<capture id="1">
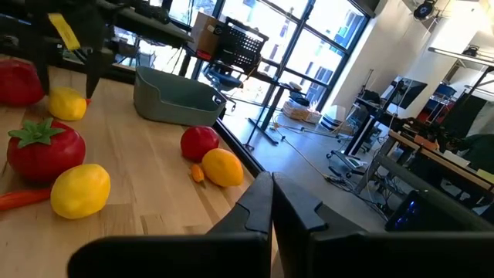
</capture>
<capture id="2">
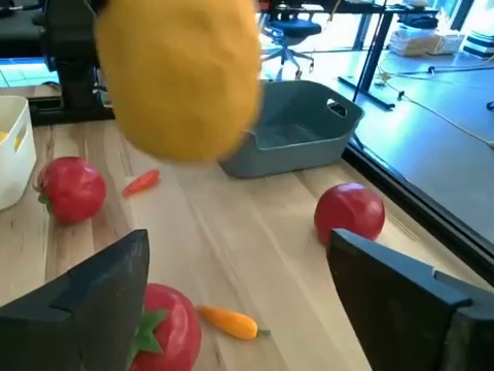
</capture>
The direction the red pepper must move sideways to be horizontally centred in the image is right.
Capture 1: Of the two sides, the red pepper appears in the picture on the left.
